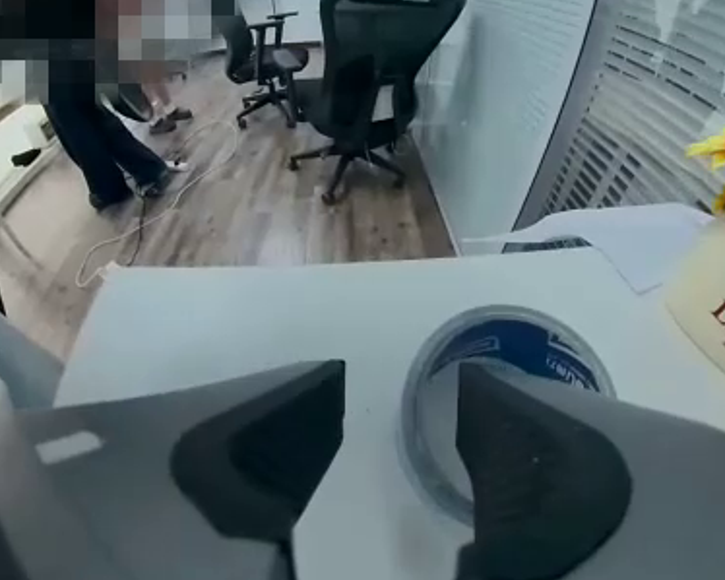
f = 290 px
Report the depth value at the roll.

5.2 inches

